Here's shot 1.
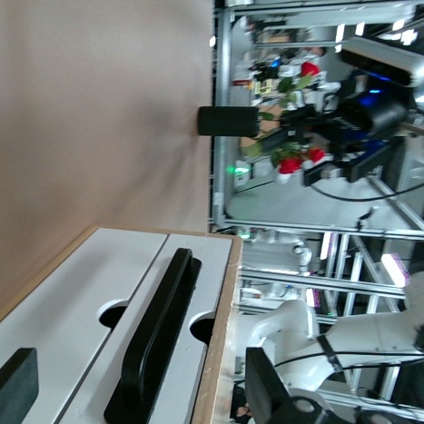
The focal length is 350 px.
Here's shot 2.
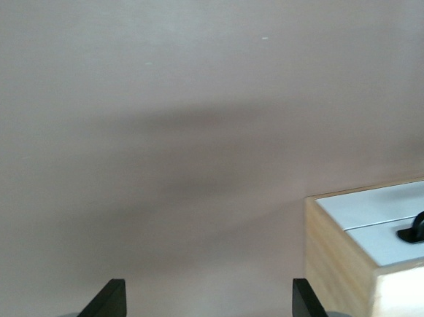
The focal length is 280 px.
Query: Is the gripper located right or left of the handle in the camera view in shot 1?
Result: right
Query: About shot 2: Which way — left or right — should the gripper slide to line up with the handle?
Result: right
